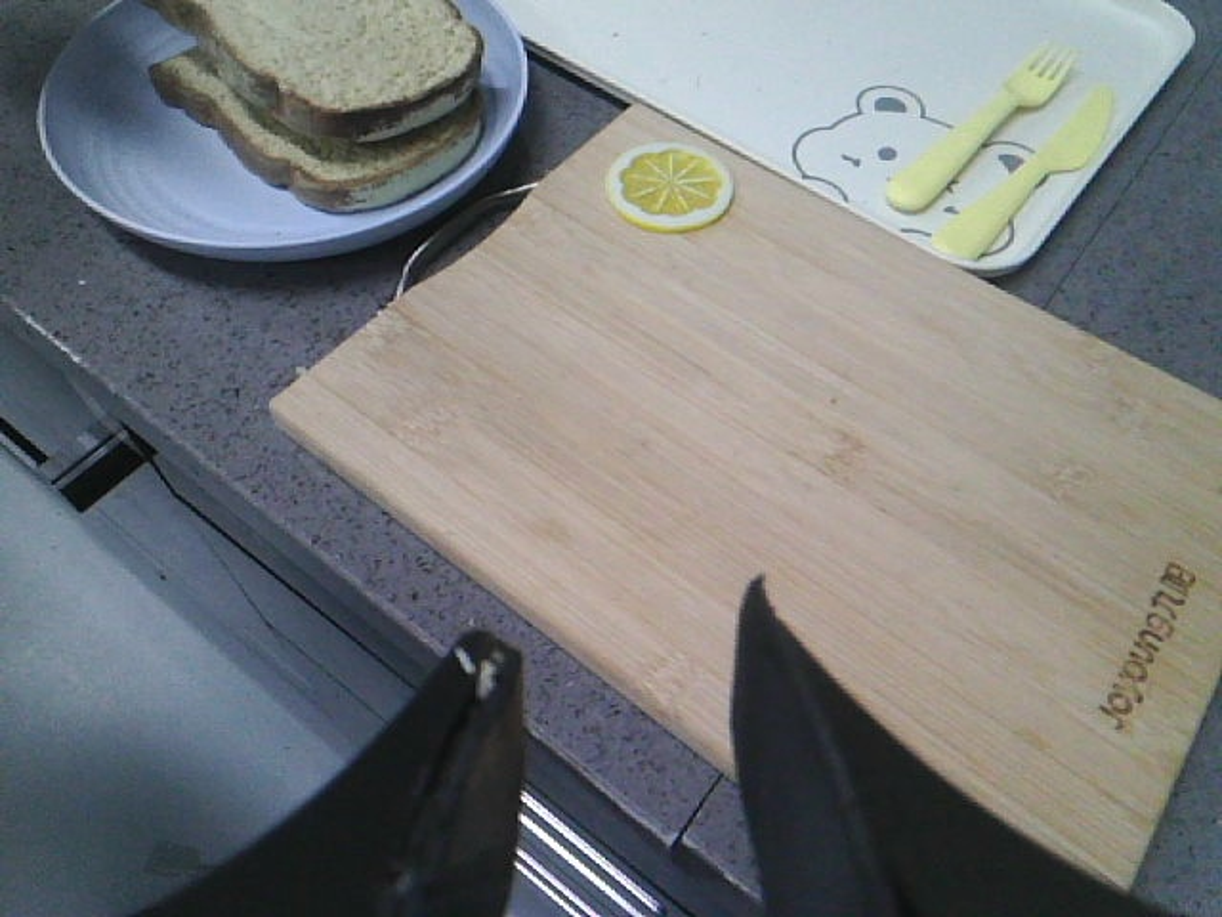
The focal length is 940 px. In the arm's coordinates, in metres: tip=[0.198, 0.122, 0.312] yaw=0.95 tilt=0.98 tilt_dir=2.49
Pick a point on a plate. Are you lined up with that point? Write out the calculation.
Plate: pixel (159, 172)
Spot straight below the gripper: below the image
Gap right in the image ≈ -0.209 m
Gap up in the image ≈ 0.323 m
Image right, in the arm's axes = (cos(yaw), sin(yaw)) = (cos(0.95), sin(0.95)) = (0.582, 0.813)
Image up, in the arm's axes = (-sin(yaw), cos(yaw)) = (-0.813, 0.582)
Move = gap right · image right + gap up · image up = -0.209 · (0.582, 0.813) + 0.323 · (-0.813, 0.582) = (-0.384, 0.018) m
Goal = tip + move = (0.198, 0.122) + (-0.384, 0.018) = (-0.186, 0.140) m
Distance to move = √((-0.384)² + 0.018²) = 0.384 m
Lined up (within 0.02 m)? 0.384 ≥ 0.02, so no
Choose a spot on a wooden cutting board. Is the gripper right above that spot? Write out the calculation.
Wooden cutting board: pixel (631, 421)
Spot straight below the gripper: below the image
Gap right in the image ≈ 0.013 m
Gap up in the image ≈ 0.175 m
Image right, in the arm's axes = (cos(yaw), sin(yaw)) = (cos(0.95), sin(0.95)) = (0.582, 0.813)
Image up, in the arm's axes = (-sin(yaw), cos(yaw)) = (-0.813, 0.582)
Move = gap right · image right + gap up · image up = 0.013 · (0.582, 0.813) + 0.175 · (-0.813, 0.582) = (-0.135, 0.112) m
Goal = tip + move = (0.198, 0.122) + (-0.135, 0.112) = (0.063, 0.234) m
Distance to move = √((-0.135)² + 0.112²) = 0.175 m
Lined up (within 0.02 m)? 0.175 ≥ 0.02, so no
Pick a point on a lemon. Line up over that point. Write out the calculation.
Lemon: pixel (663, 186)
Spot straight below the gripper: below the image
Gap right in the image ≈ 0.029 m
Gap up in the image ≈ 0.303 m
Image right, in the arm's axes = (cos(yaw), sin(yaw)) = (cos(0.95), sin(0.95)) = (0.582, 0.813)
Image up, in the arm's axes = (-sin(yaw), cos(yaw)) = (-0.813, 0.582)
Move = gap right · image right + gap up · image up = 0.029 · (0.582, 0.813) + 0.303 · (-0.813, 0.582) = (-0.229, 0.200) m
Goal = tip + move = (0.198, 0.122) + (-0.229, 0.200) = (-0.031, 0.322) m
Distance to move = √((-0.229)² + 0.200²) = 0.304 m
Already lined up (within 0.02 m)? 0.304 ≥ 0.02, so no
